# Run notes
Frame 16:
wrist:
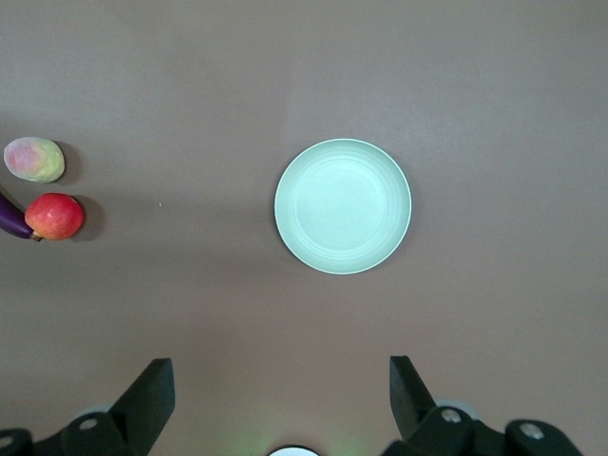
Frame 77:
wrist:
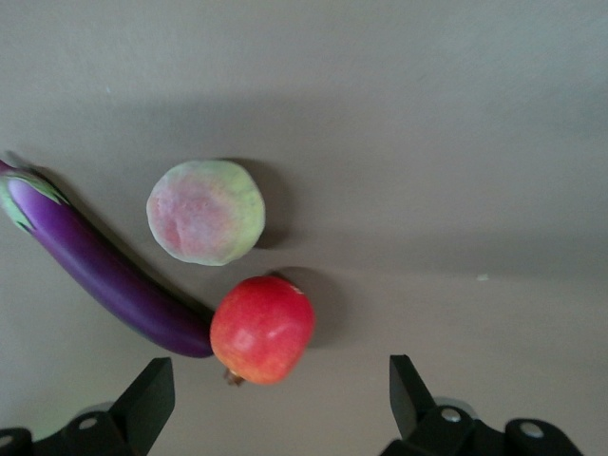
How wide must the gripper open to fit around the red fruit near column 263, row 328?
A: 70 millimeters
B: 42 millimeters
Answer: A: 70 millimeters
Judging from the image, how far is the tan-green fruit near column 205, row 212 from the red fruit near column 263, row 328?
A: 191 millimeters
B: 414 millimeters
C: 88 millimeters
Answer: C: 88 millimeters
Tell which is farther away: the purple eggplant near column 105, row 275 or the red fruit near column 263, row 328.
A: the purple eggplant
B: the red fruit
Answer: A: the purple eggplant
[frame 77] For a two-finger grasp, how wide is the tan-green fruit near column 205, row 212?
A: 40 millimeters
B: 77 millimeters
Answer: B: 77 millimeters
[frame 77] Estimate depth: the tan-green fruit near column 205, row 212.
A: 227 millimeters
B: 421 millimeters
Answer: A: 227 millimeters
